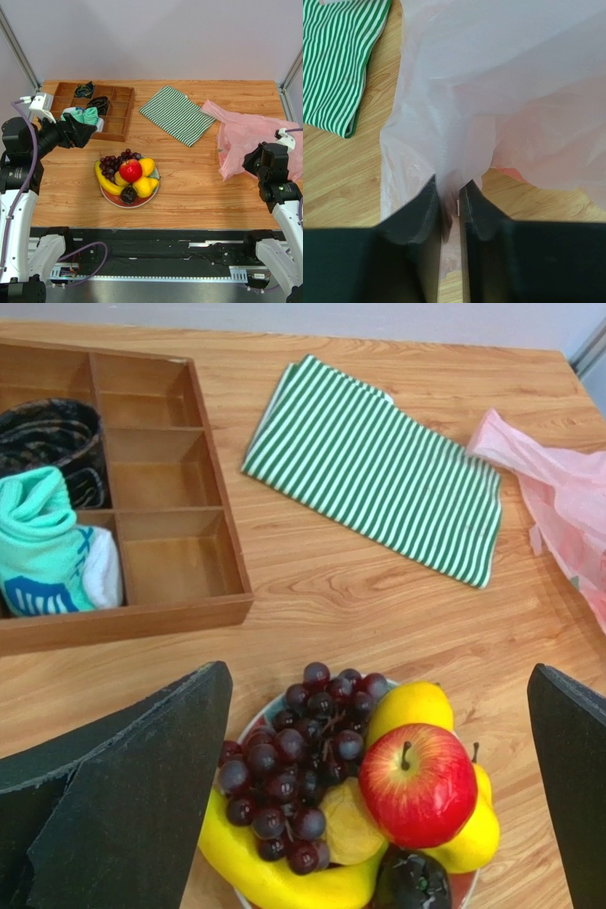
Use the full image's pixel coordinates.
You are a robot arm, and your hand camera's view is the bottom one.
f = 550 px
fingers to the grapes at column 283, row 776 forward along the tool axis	5.6 centimeters
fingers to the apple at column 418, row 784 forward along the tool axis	5.1 centimeters
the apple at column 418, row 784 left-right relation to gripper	right
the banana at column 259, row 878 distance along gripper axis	0.7 centimeters
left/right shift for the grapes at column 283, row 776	left: 6.0 centimeters
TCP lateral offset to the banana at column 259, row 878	left: 7.5 centimeters
